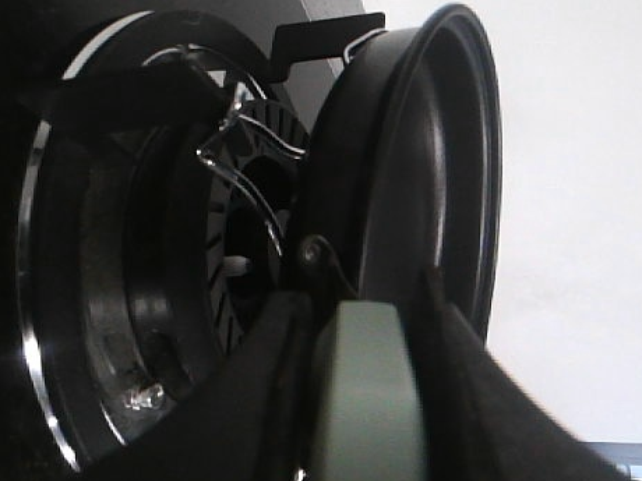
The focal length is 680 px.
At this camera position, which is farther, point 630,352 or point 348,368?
point 630,352

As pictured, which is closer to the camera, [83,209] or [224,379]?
[224,379]

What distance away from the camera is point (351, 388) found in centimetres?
9.0

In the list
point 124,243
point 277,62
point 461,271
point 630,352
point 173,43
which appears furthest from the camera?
point 630,352

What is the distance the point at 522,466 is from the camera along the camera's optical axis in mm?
70

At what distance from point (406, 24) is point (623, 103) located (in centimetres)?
18.3

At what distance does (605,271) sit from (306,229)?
0.64 m

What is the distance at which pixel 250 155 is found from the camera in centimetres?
21.8

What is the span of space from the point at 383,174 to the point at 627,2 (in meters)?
0.37

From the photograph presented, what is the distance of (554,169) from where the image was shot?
59.6cm

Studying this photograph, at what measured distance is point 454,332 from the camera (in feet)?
0.34

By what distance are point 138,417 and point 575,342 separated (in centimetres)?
75.0

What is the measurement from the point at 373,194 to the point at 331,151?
0.057ft

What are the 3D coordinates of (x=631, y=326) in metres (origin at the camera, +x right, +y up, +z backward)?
(0.368, -0.103, -0.802)

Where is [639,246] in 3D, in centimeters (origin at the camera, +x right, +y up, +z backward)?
(31.7, -0.6, -66.7)

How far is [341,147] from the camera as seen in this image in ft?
0.54

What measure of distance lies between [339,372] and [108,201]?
127 mm

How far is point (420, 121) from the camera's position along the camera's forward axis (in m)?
0.28

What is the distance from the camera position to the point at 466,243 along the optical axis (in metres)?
0.31

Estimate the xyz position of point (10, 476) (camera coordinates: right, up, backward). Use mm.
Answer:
(-77, -58, -182)

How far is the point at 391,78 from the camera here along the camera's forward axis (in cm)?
17.1

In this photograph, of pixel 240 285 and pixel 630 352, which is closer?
pixel 240 285

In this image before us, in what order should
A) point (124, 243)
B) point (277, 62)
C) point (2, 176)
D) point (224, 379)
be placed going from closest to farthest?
point (224, 379) < point (2, 176) < point (124, 243) < point (277, 62)
